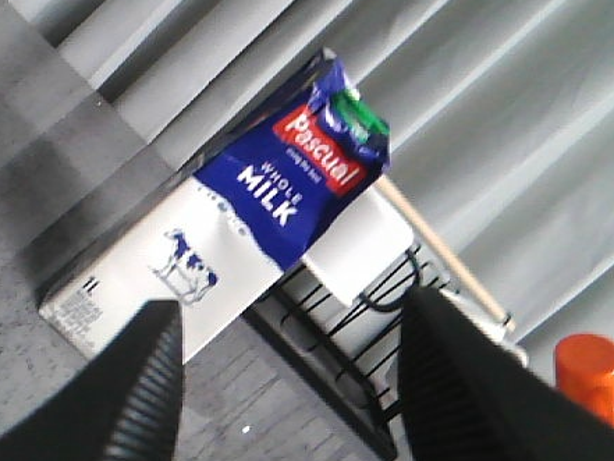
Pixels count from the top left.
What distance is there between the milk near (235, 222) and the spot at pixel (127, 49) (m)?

~0.47 metres

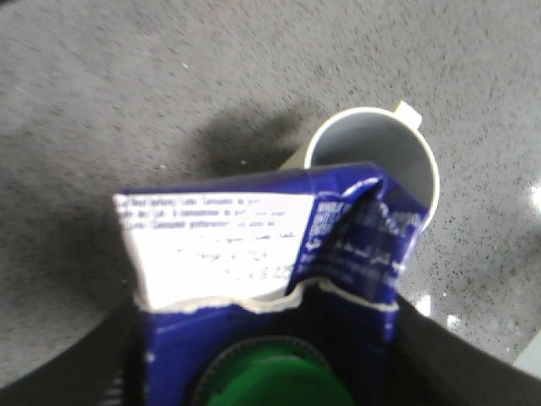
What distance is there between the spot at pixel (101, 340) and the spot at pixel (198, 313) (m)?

~0.02 metres

